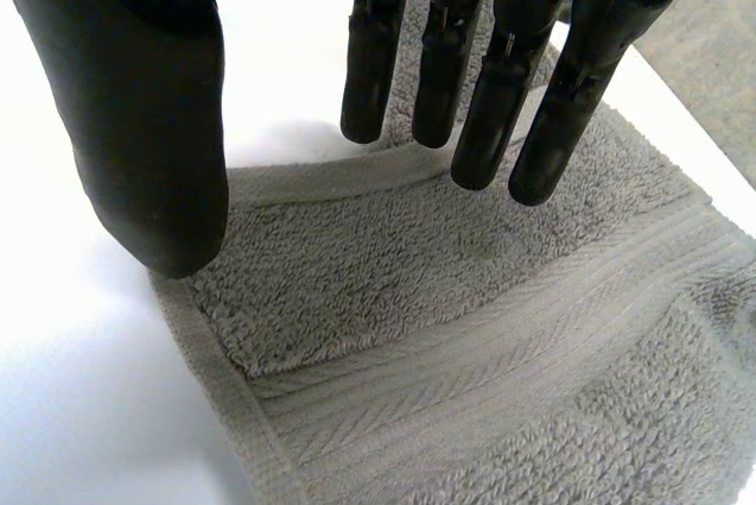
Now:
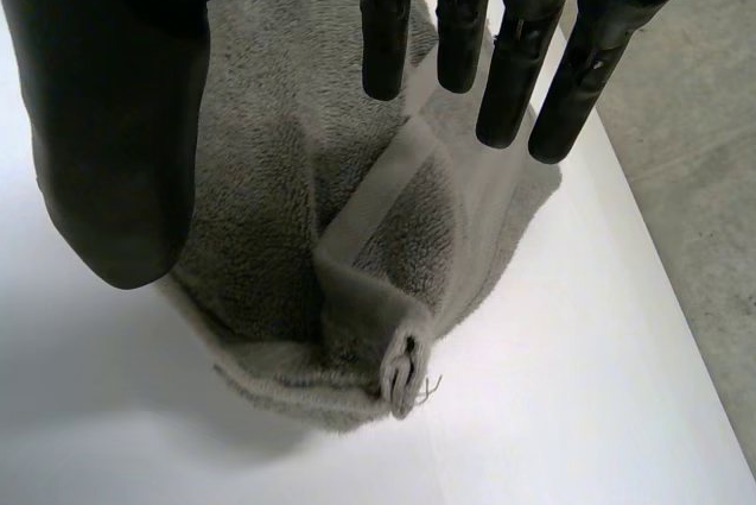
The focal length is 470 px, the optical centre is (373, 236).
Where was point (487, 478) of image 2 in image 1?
out of view
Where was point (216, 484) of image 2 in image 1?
out of view
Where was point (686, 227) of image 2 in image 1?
out of view
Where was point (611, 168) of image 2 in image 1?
out of view
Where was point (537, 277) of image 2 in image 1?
out of view
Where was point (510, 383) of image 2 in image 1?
out of view
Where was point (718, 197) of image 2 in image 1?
out of view
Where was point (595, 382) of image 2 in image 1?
out of view
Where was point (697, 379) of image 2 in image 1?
out of view
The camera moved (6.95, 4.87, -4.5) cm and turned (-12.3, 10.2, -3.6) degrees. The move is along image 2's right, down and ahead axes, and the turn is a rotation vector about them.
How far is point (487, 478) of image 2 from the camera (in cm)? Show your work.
Match in image 1: out of view, so can't triangulate
Depth by eye ≈ 23.1 cm
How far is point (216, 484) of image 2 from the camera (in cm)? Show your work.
Match in image 1: out of view, so can't triangulate
Depth by eye ≈ 15.8 cm
